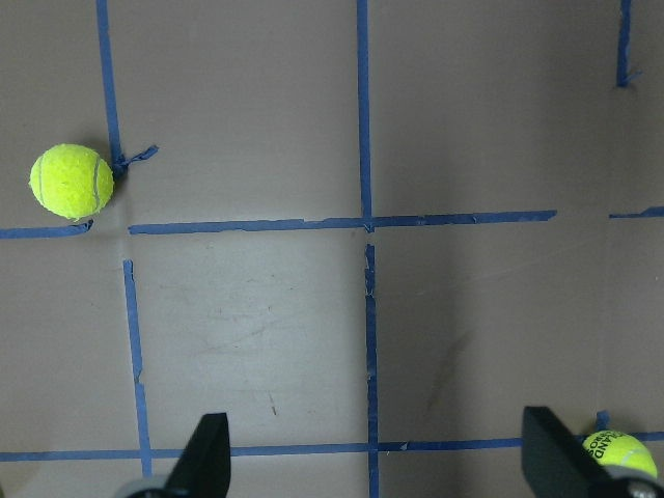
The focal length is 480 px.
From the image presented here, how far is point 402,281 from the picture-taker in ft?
1.574

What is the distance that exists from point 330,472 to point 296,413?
7.6 centimetres

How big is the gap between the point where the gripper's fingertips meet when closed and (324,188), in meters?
0.328

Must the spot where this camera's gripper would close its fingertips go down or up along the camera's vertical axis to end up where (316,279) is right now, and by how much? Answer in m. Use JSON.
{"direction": "up", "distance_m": 0.027}

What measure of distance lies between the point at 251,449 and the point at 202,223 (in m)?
0.243

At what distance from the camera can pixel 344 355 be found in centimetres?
49.1

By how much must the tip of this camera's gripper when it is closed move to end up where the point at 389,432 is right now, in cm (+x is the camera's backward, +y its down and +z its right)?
(-34.3, 13.5, 4.4)

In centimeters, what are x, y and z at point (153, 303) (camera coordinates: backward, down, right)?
(-48.2, 5.6, -18.4)

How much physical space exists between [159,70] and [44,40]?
4.31 inches

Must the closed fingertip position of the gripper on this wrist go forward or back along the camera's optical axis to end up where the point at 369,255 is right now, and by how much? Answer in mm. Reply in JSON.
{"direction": "forward", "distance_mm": 315}

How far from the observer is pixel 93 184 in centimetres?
41.7

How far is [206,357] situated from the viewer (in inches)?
19.32

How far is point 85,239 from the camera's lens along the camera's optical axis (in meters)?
0.472

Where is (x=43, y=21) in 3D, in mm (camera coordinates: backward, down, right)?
(-441, -210, -271)

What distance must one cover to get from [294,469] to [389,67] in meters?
0.419

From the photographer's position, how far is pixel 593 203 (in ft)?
1.539

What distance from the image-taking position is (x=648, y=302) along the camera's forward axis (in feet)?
1.589

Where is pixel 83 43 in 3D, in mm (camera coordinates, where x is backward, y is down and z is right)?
(-444, -191, -235)

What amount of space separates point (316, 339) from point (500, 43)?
33.5 cm

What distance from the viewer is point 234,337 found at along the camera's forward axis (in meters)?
0.488

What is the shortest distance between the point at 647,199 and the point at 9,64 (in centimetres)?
62.4

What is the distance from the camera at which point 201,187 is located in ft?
1.525

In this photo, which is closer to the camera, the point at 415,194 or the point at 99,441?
the point at 415,194

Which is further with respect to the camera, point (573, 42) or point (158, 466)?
point (158, 466)

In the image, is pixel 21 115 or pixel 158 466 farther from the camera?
pixel 158 466
